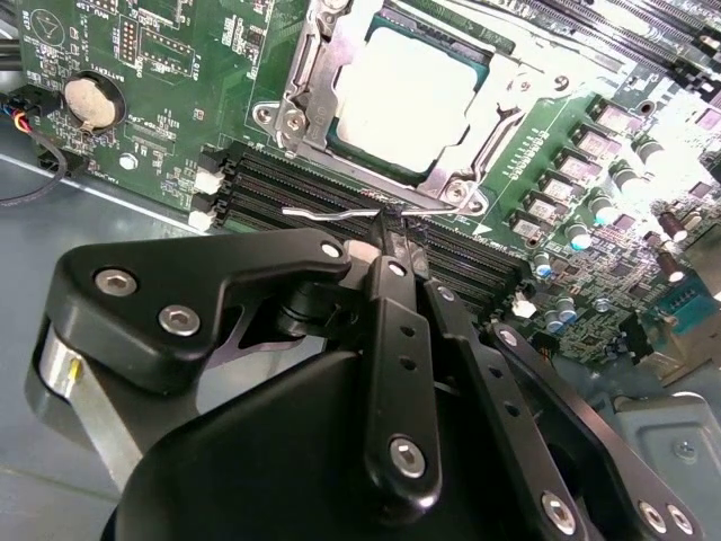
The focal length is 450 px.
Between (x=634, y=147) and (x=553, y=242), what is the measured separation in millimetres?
49

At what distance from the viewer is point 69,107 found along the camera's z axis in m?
0.18

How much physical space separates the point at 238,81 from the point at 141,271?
11.7 cm

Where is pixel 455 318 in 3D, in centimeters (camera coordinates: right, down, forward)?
(2.5, 1.3, 11.4)

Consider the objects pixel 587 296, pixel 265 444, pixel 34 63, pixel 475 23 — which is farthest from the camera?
pixel 587 296

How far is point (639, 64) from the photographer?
0.482 ft

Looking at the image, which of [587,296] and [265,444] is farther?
[587,296]

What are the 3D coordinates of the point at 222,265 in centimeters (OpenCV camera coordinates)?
(-2.7, -0.1, 8.8)

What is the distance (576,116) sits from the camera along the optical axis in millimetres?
161

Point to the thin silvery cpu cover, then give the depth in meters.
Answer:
(507,89), 0.153 meters

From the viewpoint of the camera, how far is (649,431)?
0.591 ft

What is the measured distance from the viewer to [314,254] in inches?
4.23

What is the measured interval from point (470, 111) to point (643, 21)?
2.27 inches

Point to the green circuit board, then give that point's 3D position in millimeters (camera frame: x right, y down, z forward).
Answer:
(148, 69), at (-81, -76, 170)

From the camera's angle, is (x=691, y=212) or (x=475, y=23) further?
(x=691, y=212)

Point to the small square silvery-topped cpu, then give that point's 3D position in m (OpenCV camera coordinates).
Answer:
[411, 96], at (0.019, -0.060, 0.156)

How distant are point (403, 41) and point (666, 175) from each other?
114 mm

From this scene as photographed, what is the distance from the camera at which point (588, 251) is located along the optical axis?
7.78 inches

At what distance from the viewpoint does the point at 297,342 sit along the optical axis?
11.1cm

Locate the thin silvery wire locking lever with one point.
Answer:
(327, 216)

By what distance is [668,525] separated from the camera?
0.250 feet
